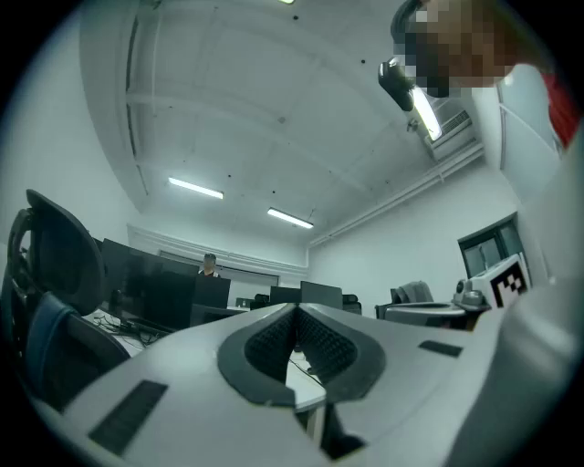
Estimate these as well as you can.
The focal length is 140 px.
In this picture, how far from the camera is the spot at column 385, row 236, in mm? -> Around 2557 millimeters
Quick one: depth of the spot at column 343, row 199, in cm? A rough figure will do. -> Around 319 centimeters
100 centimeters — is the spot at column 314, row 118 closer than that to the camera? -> Nope
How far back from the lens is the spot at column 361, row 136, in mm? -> Around 1854 millimeters
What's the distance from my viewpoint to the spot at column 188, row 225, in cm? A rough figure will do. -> Around 320 centimeters
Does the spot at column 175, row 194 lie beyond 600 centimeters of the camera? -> Nope
